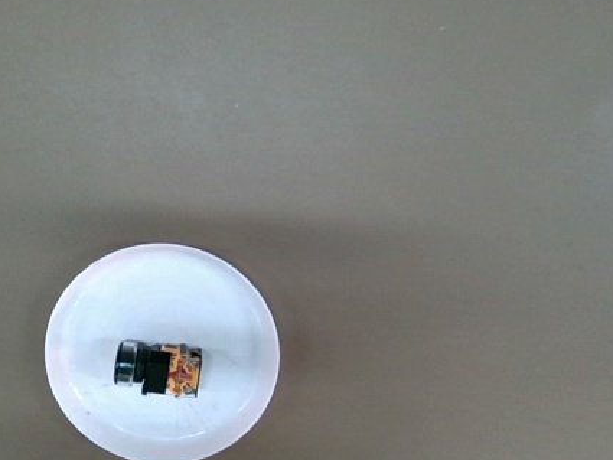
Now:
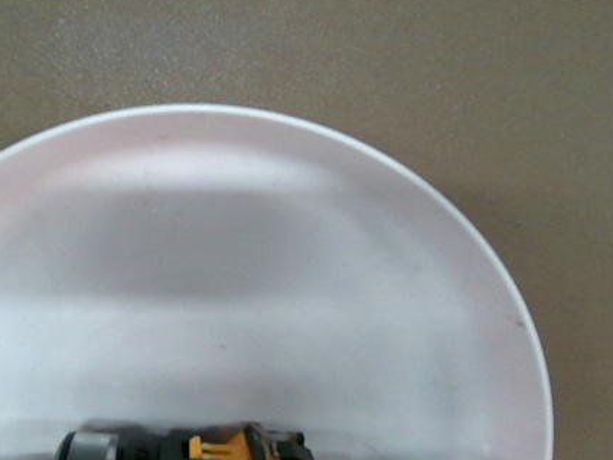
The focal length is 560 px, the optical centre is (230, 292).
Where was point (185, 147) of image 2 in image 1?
[163, 252]
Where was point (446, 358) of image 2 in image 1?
[249, 324]
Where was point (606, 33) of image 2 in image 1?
[302, 219]
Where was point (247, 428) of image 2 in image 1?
[181, 344]
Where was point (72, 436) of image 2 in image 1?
[123, 342]
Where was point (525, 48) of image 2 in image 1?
[275, 223]
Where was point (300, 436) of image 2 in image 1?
[199, 348]
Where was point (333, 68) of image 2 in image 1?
[212, 227]
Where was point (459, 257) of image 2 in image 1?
[248, 290]
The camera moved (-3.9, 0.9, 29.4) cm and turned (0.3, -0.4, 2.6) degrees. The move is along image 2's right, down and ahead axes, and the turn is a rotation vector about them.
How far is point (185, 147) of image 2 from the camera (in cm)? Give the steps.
In image 1: (163, 252)
Lens distortion: small
Corrected for the turn = (163, 252) rotated by (-0.3, 0.4, -2.6) degrees = (165, 258)
Parallax in y = 258 - 147 = 111 px
Pixels from centre = 258 - 292 = -34 px
Depth = (focal length * move down - pixels from centre * move ahead) / parallax = (560 * 0.9 - (-34) * 29.4) / 111 = (504 - (-999.6)) / 111 = 1503.6 / 111 = 13.5 cm
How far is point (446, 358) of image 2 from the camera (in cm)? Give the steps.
In image 1: (249, 324)
Lens distortion: small
Corrected for the turn = (249, 324) rotated by (-0.3, 0.4, -2.6) degrees = (254, 326)
Parallax in x = 254 - 446 = -192 px
Pixels from centre = 254 - 230 = 24 px
Depth = (focal length * move right - pixels from centre * move ahead) / parallax = (560 * (-3.9) - 24 * 29.4) / (-192) = (-2184 - 705.6) / (-192) = -2889.6 / (-192) = 15.0 cm
